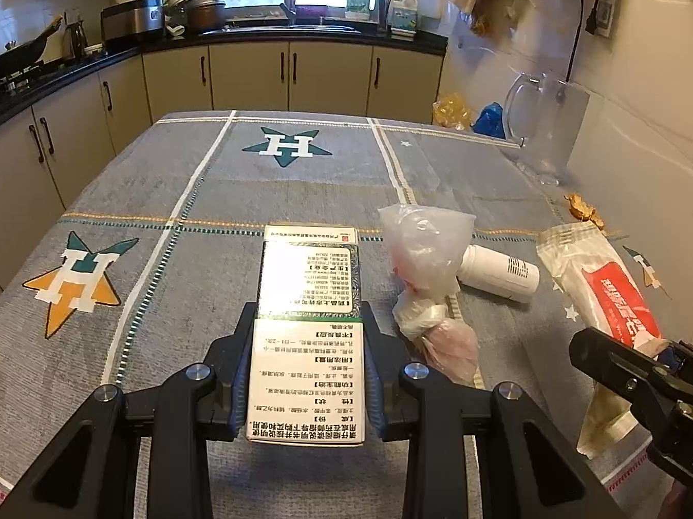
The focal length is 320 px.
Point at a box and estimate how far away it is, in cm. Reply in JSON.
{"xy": [305, 396], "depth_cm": 8.2}
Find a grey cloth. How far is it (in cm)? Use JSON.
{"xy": [277, 498], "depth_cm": 10.2}
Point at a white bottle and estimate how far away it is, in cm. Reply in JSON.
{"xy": [496, 273], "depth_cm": 18.8}
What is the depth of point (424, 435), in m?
0.06
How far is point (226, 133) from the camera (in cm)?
39.3
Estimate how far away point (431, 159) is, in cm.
36.9
